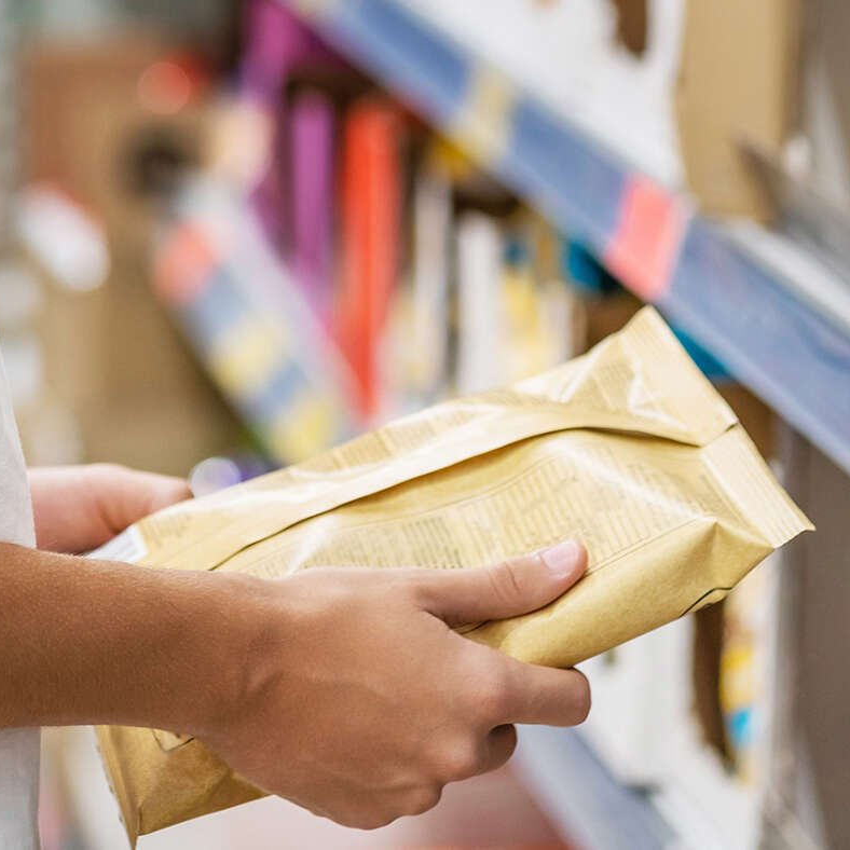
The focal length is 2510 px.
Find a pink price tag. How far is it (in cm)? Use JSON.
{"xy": [647, 237], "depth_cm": 145.8}
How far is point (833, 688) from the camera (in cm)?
142.5
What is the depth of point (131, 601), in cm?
107.5
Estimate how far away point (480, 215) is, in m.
2.054
